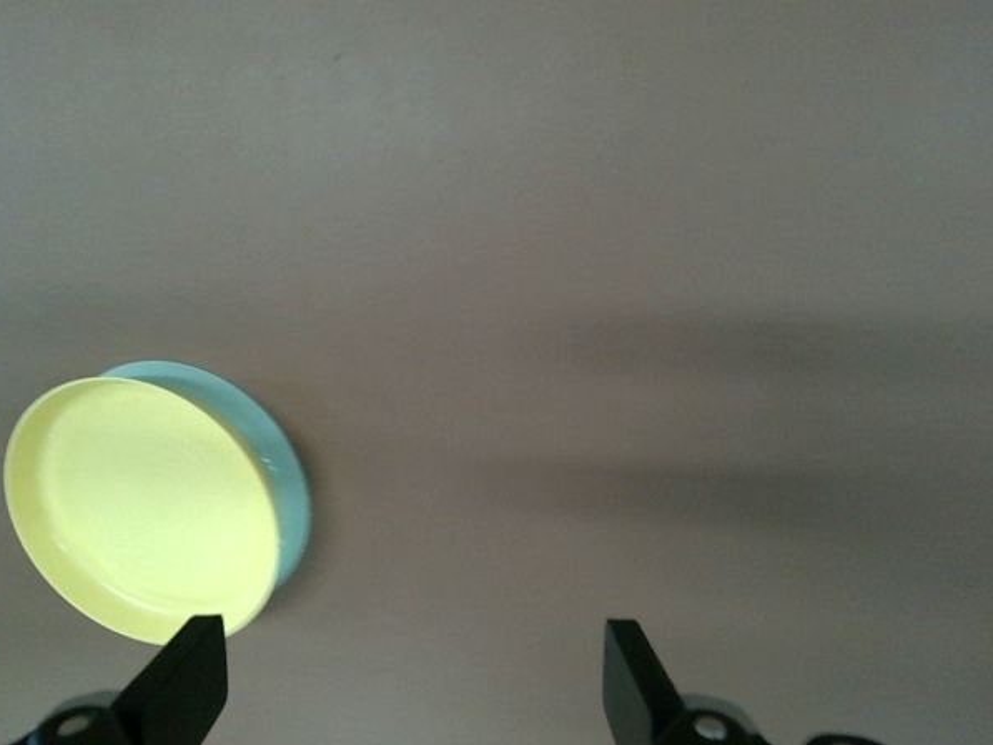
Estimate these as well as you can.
- would 100 mm of forward travel leave the gripper short of the yellow disc
(A) Yes
(B) No
- A
- What left-right shift would put the TCP in line with the yellow disc?
(A) 194 mm right
(B) 194 mm left
- B
